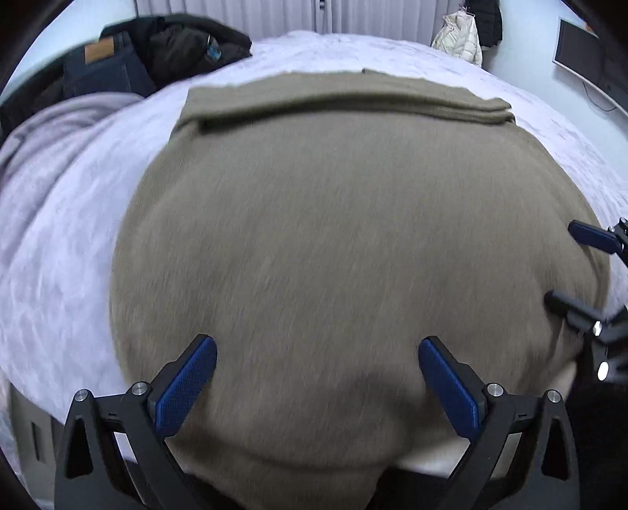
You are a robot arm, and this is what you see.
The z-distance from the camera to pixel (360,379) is 87 mm.
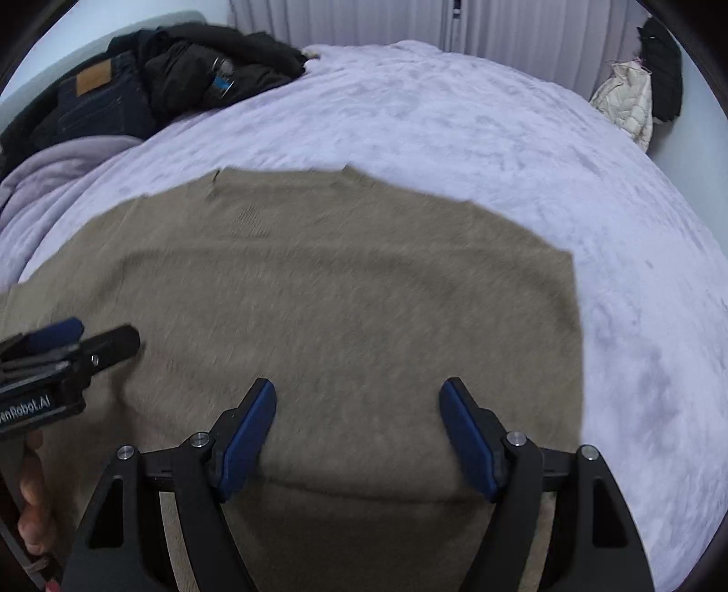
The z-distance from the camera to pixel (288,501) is 94 mm.
